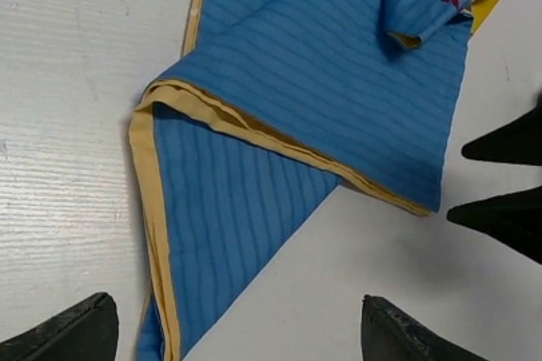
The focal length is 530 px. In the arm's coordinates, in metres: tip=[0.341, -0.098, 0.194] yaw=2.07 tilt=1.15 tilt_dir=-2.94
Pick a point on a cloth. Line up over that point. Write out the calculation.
Cloth: pixel (317, 76)
Where the gripper would land: (74, 323)
Error right in the image ~ 0.167 m
Error up in the image ~ 0.192 m
Image right, in the arm's axes = (cos(yaw), sin(yaw)) = (cos(2.07), sin(2.07)) = (-0.479, 0.878)
Image up, in the arm's axes = (-sin(yaw), cos(yaw)) = (-0.878, -0.479)
Move = error right * image right + error up * image up = 0.167 * (-0.479, 0.878) + 0.192 * (-0.878, -0.479) = (-0.249, 0.055) m
Goal = tip + move = (0.341, -0.098) + (-0.249, 0.055) = (0.092, -0.043) m
Distance to move = sqrt((-0.249)**2 + 0.055**2) = 0.255 m
Lined up before the move (within 0.02 m)? 0.255 >= 0.02, so no
